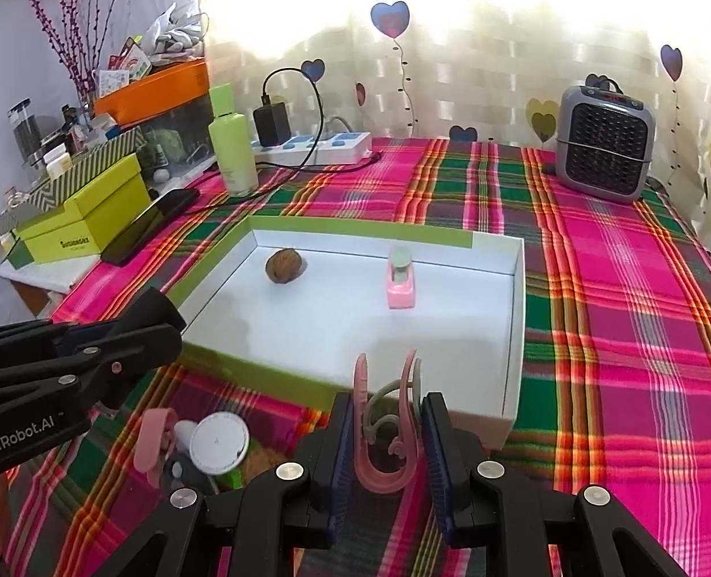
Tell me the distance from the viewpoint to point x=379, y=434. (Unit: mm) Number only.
122
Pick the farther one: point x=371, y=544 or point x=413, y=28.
point x=413, y=28
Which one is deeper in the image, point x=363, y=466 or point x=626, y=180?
point x=626, y=180
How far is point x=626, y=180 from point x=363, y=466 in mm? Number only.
406
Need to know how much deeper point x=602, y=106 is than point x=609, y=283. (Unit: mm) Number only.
40
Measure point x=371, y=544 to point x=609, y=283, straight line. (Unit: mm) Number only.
260
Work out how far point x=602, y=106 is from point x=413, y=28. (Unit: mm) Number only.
309
